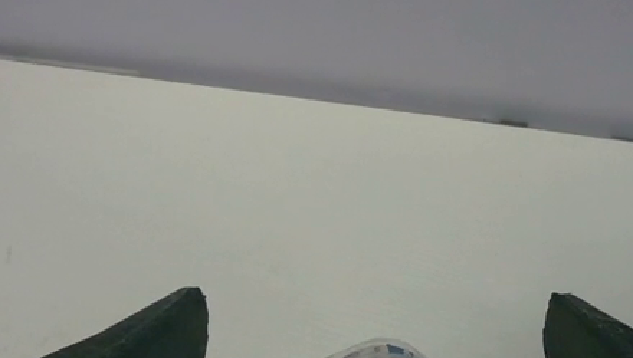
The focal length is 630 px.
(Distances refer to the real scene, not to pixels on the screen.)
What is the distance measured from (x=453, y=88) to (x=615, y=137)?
0.425 ft

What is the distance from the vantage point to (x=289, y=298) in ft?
1.432

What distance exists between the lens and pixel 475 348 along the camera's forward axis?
0.386m

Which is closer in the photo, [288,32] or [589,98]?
[589,98]

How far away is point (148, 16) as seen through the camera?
53.0cm

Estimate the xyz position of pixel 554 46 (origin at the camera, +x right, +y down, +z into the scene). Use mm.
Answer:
(160, -89, 411)

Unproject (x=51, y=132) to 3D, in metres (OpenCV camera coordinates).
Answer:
(-0.231, -0.039, 0.580)

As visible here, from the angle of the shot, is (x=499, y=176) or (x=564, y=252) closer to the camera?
(x=564, y=252)

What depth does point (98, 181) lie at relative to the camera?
0.536 metres

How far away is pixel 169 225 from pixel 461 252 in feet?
0.738

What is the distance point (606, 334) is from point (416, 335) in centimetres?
30.4

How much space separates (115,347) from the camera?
10.7 cm

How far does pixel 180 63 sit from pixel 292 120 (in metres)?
0.119

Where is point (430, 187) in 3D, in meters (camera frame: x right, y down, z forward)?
(0.086, 0.007, 0.462)

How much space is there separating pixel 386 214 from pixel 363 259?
39 millimetres

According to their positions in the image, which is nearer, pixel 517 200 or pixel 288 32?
pixel 517 200

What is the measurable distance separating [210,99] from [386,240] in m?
0.214

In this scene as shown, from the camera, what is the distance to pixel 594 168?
1.440 ft

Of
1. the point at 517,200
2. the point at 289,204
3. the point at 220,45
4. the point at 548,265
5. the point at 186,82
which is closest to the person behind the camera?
the point at 548,265

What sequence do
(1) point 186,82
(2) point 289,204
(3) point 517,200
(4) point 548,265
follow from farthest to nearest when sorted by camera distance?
(1) point 186,82 → (2) point 289,204 → (3) point 517,200 → (4) point 548,265

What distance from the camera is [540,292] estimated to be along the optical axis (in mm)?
397

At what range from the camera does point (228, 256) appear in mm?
468

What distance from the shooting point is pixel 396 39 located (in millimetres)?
456
